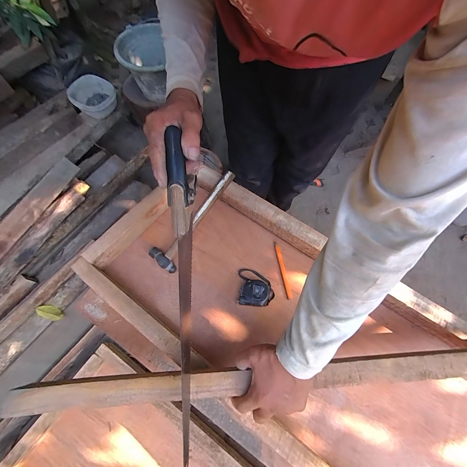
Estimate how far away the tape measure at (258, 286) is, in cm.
53.0
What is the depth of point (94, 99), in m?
0.95
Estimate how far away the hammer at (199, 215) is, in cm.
56.3
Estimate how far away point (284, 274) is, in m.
0.56
